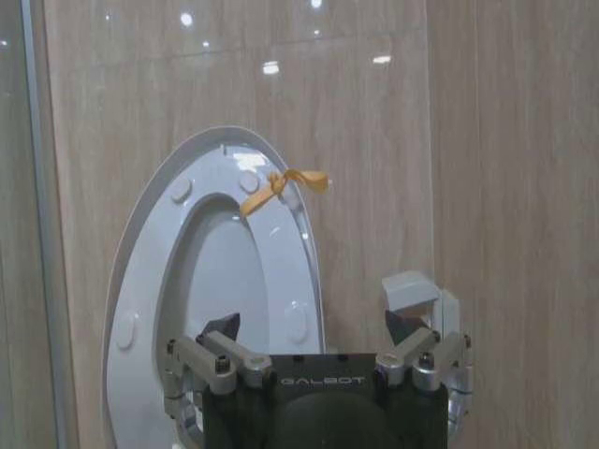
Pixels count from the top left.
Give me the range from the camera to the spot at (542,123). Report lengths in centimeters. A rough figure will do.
Around 37 cm.
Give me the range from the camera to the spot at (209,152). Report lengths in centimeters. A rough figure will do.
Around 60 cm.
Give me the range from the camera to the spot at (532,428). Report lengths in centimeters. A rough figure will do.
Around 40 cm.
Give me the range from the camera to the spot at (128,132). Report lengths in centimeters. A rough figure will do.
Around 84 cm.
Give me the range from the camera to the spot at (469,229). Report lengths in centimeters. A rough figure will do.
Around 57 cm.
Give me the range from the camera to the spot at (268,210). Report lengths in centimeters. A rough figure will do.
Around 53 cm.
